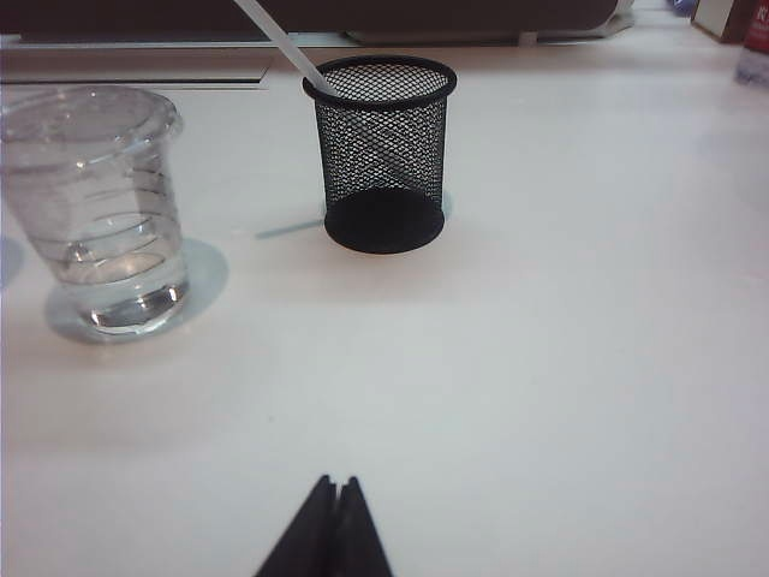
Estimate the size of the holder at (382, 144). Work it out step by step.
Physical size ≈ 12.8 cm
Edge pixels: (379, 55), (379, 253)
Size in pixels = 253 − 55 = 198 px
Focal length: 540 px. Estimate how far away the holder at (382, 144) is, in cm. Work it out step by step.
Depth = focal length × physical size / size in pixels = 540 × 12.8 / 198 = 34.9 cm
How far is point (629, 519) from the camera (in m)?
0.213
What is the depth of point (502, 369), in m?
0.275
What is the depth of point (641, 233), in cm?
37.1
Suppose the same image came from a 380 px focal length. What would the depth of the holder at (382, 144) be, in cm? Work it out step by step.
Depth = focal length × physical size / size in pixels = 380 × 12.8 / 198 = 24.6 cm
